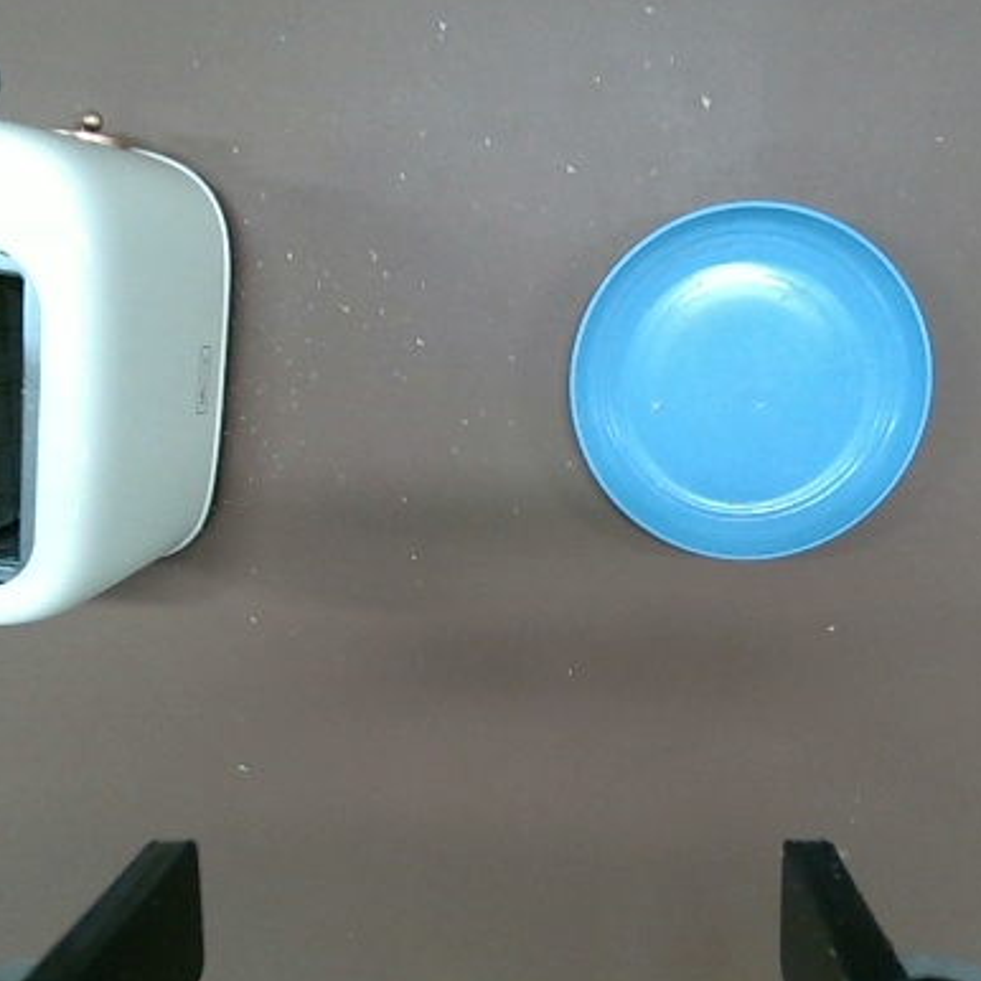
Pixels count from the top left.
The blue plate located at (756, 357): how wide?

0.199 meters

